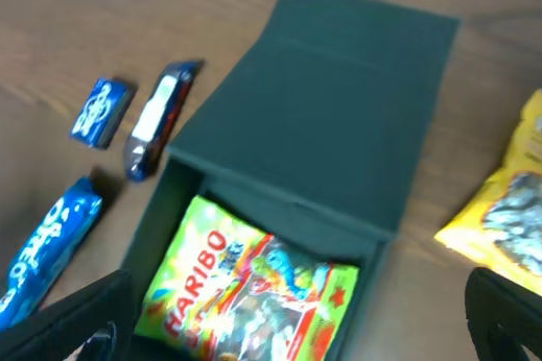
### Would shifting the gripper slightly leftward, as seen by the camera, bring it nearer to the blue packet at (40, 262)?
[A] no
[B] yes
[B] yes

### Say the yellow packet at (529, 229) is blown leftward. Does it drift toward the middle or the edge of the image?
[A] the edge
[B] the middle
[B] the middle

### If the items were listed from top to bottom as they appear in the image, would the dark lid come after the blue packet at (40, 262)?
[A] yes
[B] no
[B] no

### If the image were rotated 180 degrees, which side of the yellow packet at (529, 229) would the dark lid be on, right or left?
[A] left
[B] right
[B] right

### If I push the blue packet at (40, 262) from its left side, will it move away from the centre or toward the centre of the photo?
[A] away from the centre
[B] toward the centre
[B] toward the centre

